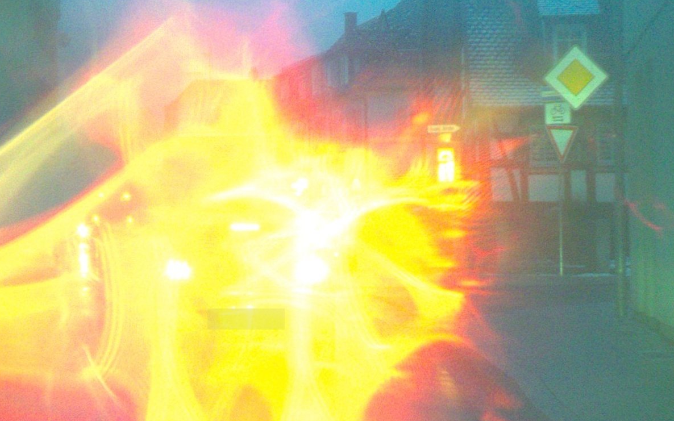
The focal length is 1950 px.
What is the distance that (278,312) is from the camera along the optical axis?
1759 cm

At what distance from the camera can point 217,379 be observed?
17550 mm

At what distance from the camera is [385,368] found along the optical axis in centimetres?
1752

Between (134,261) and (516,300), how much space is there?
25.0 ft

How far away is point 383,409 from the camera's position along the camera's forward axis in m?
17.7

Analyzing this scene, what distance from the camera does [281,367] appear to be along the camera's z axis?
17571 millimetres

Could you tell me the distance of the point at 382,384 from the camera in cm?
1755

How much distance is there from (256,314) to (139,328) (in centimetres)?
108

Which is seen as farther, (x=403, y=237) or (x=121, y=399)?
(x=403, y=237)

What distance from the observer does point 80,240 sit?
6367 cm

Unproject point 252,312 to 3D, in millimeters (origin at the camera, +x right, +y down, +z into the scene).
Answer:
(-763, 912, 17589)

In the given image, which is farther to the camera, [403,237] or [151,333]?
[403,237]

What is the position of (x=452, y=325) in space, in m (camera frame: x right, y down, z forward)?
(1.44, 1.43, 24.23)

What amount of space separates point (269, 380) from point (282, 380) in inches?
4.7

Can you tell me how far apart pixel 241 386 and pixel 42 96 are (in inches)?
2107

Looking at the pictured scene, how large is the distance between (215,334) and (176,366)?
457 mm

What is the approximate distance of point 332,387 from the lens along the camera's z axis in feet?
57.7

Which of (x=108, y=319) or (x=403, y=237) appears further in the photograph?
(x=403, y=237)

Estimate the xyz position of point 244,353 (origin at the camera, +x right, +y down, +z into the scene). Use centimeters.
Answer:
(-84, 129, 1760)

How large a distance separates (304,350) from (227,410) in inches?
34.7

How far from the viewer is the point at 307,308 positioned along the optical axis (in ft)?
57.9
